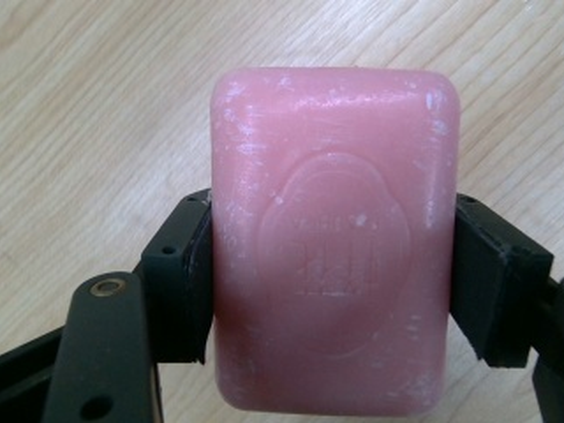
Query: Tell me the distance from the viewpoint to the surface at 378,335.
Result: 7.5 centimetres
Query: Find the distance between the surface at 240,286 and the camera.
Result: 7.5 centimetres
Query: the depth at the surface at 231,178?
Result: 7.1 centimetres
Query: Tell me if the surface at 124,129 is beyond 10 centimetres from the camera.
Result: yes
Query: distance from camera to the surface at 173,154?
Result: 13.8 centimetres
